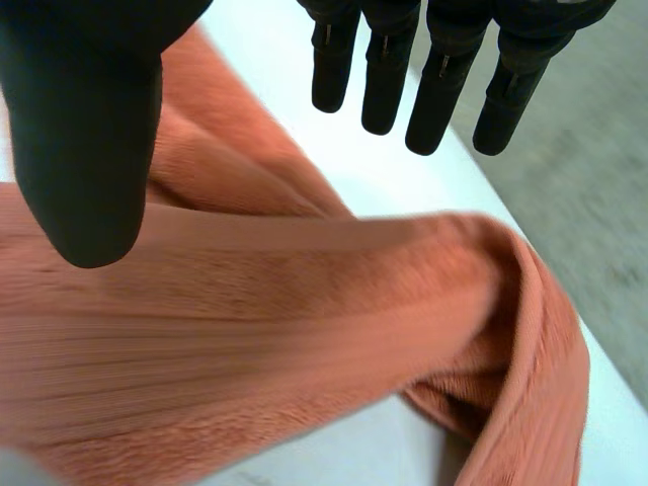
What distance separates the surface at (424,46) from the camera, in inches? Tell me briefly.
Estimated at 26.5 inches.
What distance separates the surface at (563,192) from the camera, in inches? Tell me briefly.
Estimated at 20.9 inches.
What distance separates the surface at (614,327) from the camera, in inches? Tell me briefly.
Estimated at 19.4 inches.
What distance separates the surface at (617,260) from the camera, in inches? Tell me briefly.
Estimated at 19.3 inches.
